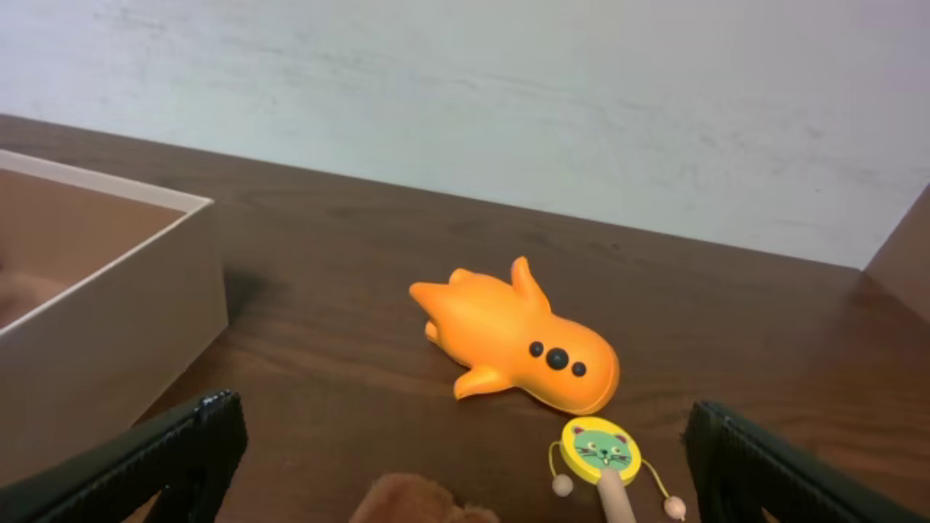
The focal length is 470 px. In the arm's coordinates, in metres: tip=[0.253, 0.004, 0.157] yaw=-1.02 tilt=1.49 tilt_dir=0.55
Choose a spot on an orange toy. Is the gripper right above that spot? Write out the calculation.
Orange toy: pixel (528, 349)
Where the gripper would land: below the image
Offset right in the image ≈ 0.054 m
Offset up in the image ≈ 0.171 m
Image right, in the arm's axes = (cos(yaw), sin(yaw)) = (cos(-1.02), sin(-1.02)) = (0.523, -0.852)
Image up, in the arm's axes = (-sin(yaw), cos(yaw)) = (0.852, 0.523)
Move = offset right × image right + offset up × image up = 0.054 × (0.523, -0.852) + 0.171 × (0.852, 0.523) = (0.174, 0.043) m
New position = tip + move = (0.253, 0.004) + (0.174, 0.043) = (0.427, 0.047) m
Distance to move = √(0.174² + 0.043²) = 0.179 m
Lined up (within 0.02 m)? 0.179 ≥ 0.02, so no
